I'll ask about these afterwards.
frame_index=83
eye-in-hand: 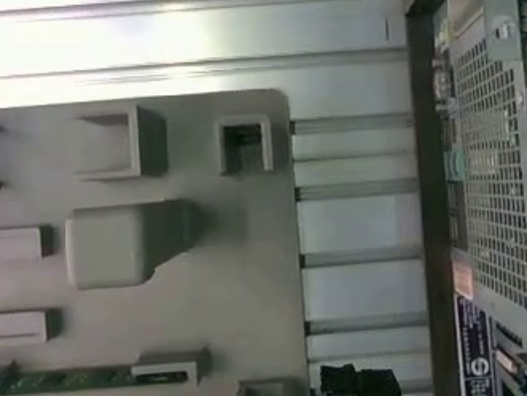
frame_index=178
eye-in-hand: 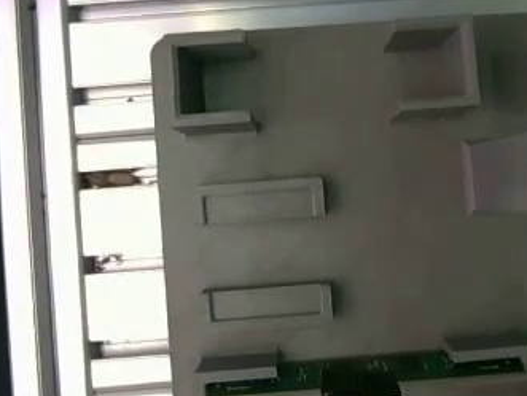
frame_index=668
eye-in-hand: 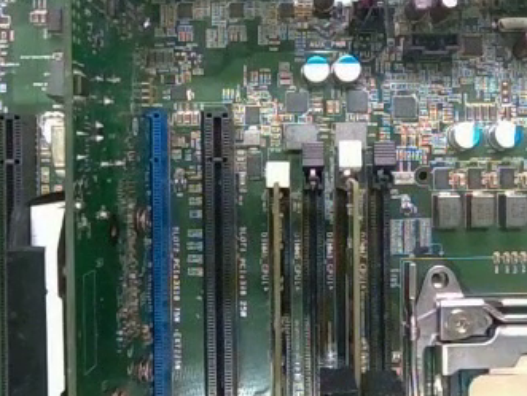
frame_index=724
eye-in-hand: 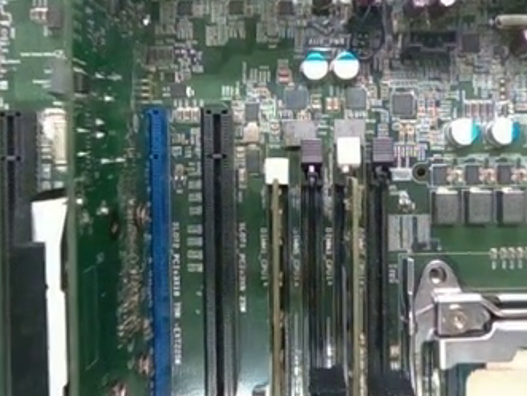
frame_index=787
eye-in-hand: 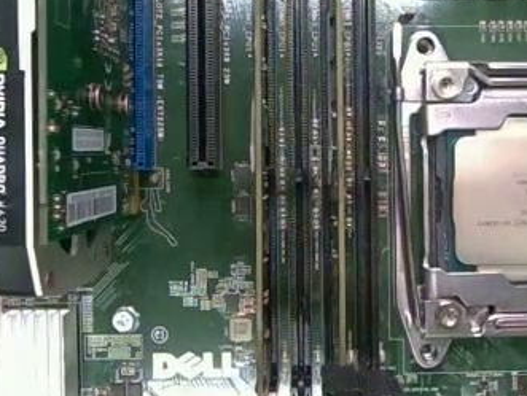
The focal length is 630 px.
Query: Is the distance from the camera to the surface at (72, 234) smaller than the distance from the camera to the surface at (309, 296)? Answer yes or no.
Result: Yes.
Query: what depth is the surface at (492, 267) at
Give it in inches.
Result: ~7.3 inches.
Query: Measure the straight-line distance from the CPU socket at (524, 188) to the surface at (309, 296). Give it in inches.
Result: ~2.8 inches.
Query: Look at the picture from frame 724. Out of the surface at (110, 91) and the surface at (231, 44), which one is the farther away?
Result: The surface at (231, 44).
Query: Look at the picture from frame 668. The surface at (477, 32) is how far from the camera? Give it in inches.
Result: ~7.5 inches.
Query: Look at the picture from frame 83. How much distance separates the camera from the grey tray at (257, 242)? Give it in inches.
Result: ~14.7 inches.
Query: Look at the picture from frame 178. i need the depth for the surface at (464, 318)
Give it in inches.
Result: ~11.3 inches.
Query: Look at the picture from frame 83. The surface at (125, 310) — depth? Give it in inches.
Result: ~14.8 inches.
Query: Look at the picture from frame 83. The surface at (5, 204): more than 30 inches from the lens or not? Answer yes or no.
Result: No.
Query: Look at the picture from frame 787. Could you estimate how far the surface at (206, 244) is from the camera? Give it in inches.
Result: ~7.8 inches.
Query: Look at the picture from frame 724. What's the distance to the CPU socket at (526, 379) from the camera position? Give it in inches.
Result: ~7.5 inches.
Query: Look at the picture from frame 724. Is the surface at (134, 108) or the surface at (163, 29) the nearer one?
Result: The surface at (134, 108).
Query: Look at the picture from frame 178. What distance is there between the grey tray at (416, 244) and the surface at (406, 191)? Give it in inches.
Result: ~1.0 inches.
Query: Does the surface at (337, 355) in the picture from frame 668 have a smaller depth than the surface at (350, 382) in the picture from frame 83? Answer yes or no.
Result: No.
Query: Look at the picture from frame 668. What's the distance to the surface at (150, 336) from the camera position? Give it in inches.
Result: ~7.3 inches.
